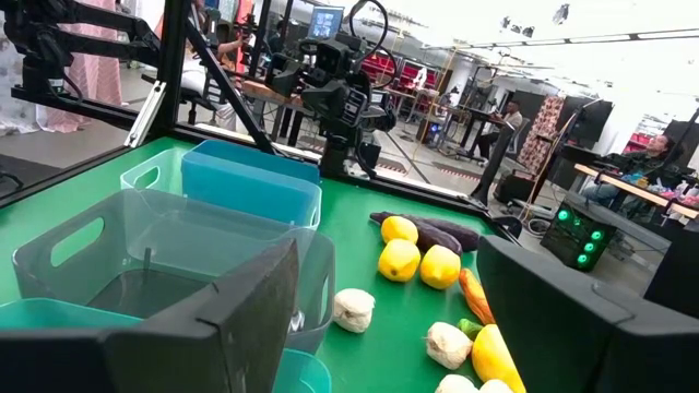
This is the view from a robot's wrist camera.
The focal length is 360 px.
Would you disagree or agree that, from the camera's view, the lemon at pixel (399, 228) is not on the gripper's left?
agree

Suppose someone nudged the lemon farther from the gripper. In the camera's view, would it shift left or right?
right

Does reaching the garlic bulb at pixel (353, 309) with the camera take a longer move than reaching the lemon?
no

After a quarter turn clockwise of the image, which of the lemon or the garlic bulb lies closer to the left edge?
the garlic bulb

